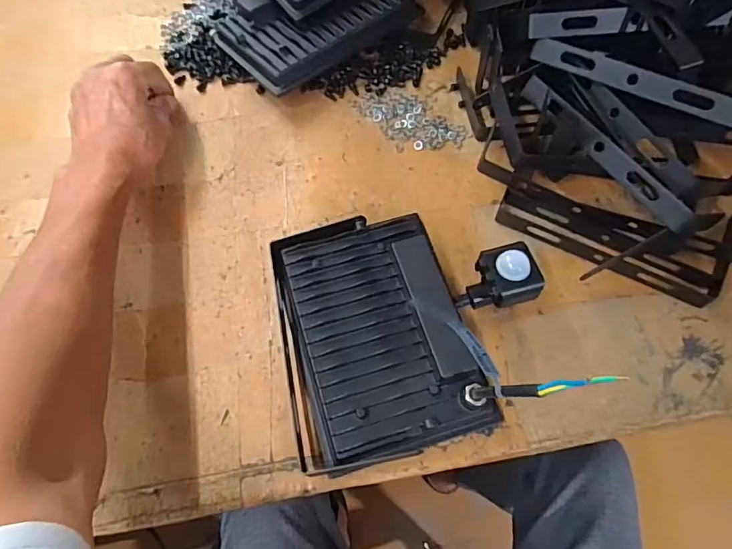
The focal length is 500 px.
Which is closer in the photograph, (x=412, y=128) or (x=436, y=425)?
(x=436, y=425)

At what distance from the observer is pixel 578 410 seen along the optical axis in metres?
0.366

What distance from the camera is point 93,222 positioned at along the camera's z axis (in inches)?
13.41

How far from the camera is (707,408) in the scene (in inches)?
14.34

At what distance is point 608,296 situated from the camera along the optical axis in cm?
39.6

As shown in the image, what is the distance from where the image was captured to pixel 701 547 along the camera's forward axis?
1083mm

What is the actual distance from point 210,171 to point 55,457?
281mm

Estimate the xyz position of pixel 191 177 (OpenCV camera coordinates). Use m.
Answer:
(-0.161, -0.089, 0.461)

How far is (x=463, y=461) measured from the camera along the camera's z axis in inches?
13.79

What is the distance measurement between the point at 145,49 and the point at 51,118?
0.396ft

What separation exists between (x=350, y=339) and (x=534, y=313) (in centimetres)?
15.0

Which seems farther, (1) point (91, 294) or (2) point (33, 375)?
(1) point (91, 294)

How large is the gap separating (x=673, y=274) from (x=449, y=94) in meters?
0.262

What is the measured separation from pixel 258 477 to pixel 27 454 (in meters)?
0.147

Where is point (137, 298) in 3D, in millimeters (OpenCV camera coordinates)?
(-187, 19, 409)

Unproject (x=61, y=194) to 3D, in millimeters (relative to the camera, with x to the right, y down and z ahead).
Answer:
(-221, -58, 363)

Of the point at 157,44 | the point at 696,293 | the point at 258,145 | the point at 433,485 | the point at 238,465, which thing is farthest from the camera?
the point at 433,485

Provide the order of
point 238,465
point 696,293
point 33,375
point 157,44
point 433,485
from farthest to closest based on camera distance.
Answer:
point 433,485 → point 157,44 → point 696,293 → point 238,465 → point 33,375

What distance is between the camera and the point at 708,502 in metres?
1.109

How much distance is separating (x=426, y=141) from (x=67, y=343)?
336 mm

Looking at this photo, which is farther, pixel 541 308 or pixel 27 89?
pixel 27 89

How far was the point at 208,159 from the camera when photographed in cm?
46.9

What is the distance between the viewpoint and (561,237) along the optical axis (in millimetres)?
419
